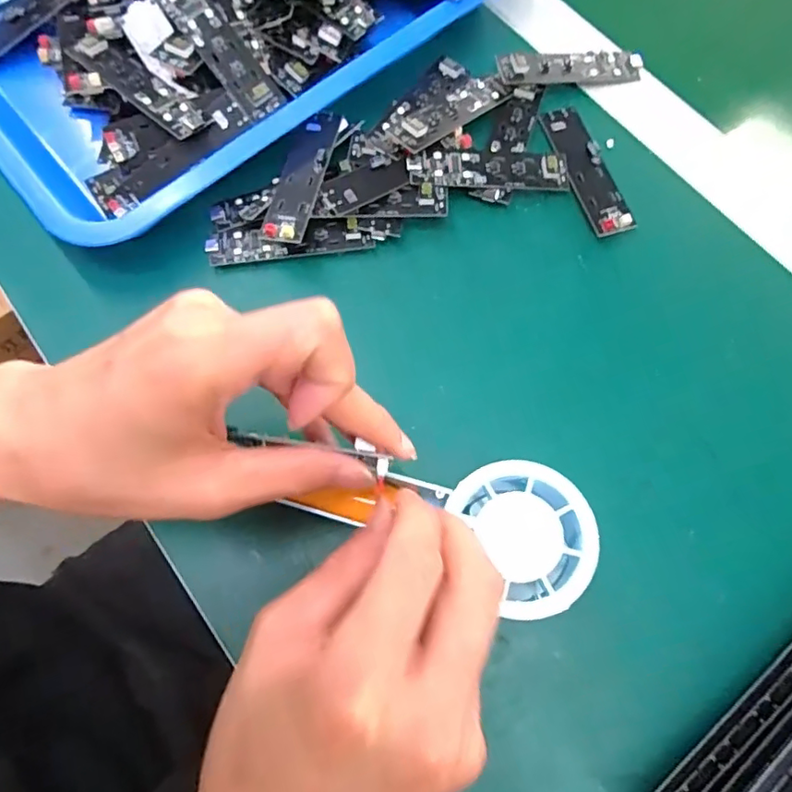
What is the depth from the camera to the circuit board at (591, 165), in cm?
32.3
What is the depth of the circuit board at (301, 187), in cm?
30.8
